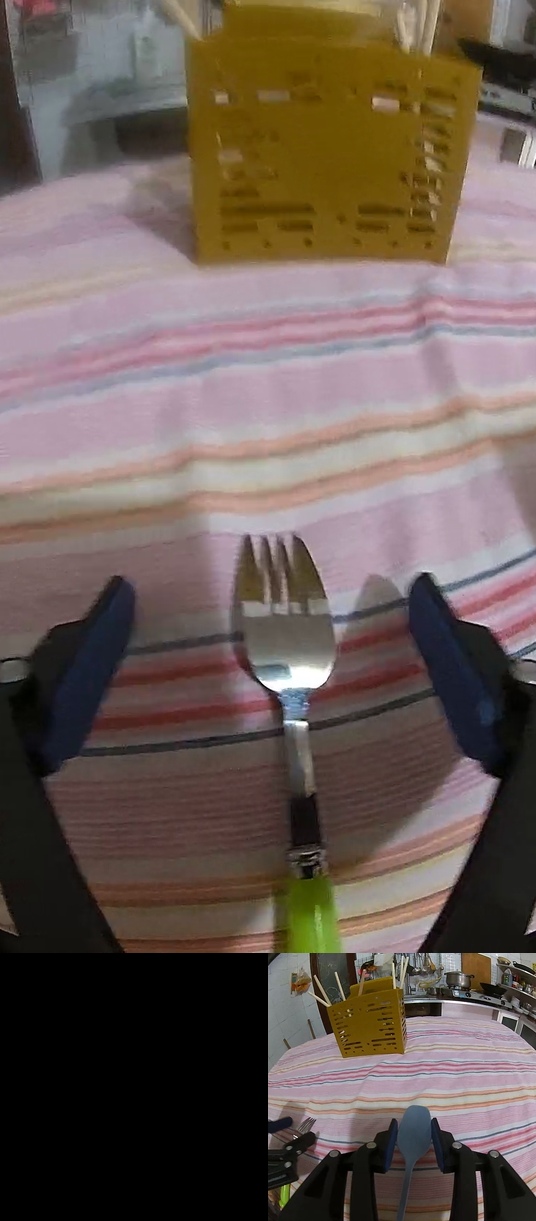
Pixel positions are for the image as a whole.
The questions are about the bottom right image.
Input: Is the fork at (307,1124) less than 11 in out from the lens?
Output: Yes
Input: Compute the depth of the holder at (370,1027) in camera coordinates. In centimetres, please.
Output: 21.8 cm
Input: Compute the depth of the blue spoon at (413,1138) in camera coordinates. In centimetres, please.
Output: 10.2 cm
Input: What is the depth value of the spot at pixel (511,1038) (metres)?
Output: 0.255 m
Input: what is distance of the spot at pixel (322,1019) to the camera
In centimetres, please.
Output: 131.6 cm
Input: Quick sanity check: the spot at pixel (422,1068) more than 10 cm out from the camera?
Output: Yes
